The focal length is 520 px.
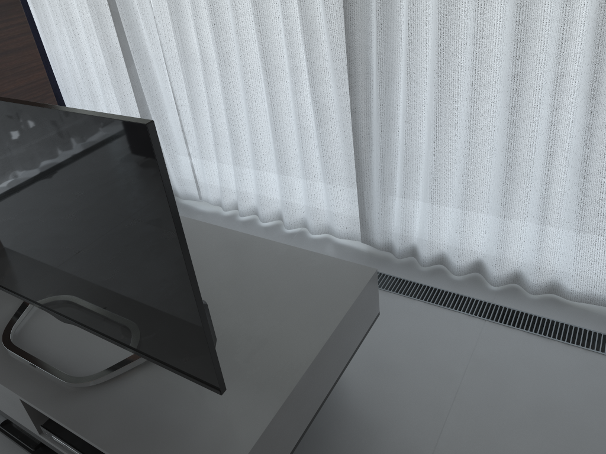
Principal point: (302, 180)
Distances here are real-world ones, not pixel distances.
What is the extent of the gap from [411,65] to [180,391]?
1402 mm

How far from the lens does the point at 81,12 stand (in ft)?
9.58

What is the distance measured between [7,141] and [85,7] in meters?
2.00

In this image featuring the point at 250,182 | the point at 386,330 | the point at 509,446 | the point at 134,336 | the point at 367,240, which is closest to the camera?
the point at 134,336

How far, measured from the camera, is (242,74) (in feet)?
8.26

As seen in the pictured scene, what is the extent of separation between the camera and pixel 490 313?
2.22m

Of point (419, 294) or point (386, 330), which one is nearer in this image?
point (386, 330)

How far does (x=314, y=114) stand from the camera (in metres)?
2.37

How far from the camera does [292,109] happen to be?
2.52 metres

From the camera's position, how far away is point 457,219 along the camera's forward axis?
2.25m

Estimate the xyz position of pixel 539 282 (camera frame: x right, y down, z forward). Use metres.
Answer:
(0.98, 0.42, 2.18)

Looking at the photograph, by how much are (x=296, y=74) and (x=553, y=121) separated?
1083 millimetres

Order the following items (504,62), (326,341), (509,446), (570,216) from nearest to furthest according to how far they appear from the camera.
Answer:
1. (326,341)
2. (509,446)
3. (504,62)
4. (570,216)

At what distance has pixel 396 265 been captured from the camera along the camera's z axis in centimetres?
251

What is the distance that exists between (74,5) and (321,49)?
5.26 feet

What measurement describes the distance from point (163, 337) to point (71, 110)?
583mm

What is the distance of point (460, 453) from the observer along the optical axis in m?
1.66

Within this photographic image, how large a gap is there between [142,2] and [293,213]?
133cm

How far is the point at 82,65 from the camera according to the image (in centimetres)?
312

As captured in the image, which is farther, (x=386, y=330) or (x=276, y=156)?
(x=276, y=156)

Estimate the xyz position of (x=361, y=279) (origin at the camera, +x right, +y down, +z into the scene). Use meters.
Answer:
(0.19, 0.32, 1.68)

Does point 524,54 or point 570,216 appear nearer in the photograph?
point 524,54

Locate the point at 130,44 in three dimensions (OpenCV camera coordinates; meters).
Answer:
(-0.92, -0.72, 2.78)
